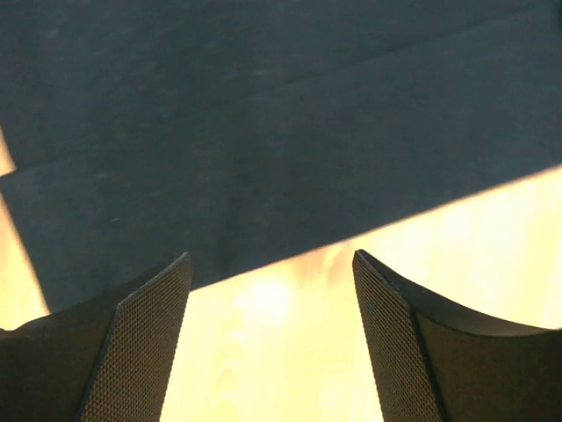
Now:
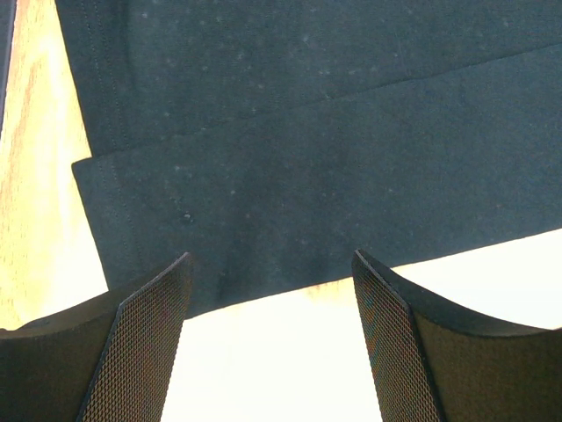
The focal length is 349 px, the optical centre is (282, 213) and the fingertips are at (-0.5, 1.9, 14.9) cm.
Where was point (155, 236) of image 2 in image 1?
[88, 241]
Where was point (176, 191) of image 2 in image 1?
[101, 198]
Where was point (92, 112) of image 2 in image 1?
[9, 127]
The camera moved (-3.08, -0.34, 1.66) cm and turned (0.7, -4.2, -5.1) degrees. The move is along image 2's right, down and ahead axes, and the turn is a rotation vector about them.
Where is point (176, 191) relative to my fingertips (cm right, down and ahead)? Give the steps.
In image 1: (101, 198)
Lens distortion: small
Without the rotation = (101, 198) rotated by (-0.7, 4.2, 5.1) degrees = (134, 188)
Parallax in x = 134 − 176 = -42 px
Pixels from centre = 134 − 282 = -148 px
Depth = (focal length × move right − pixels from centre × move ahead) / parallax = (349 × (-3.08) − (-148) × 1.66) / (-42) = (-1074.92 − (-245.68)) / (-42) = -829.24 / (-42) = 19.7 cm
Right of the camera = (x − centre x) × depth / focal length = (176 − 282) × 19.7 / 349 = -6.0 cm
Down from the camera = (y − centre y) × depth / focal length = (191 − 213) × 19.7 / 349 = -1.2 cm
Offset = (right, down, depth) − fingertips = (-6.0, -1.2, 19.7) − (-0.5, 1.9, 14.9) = (-5.5, -3.1, 4.8) cm
Between the fingers? no
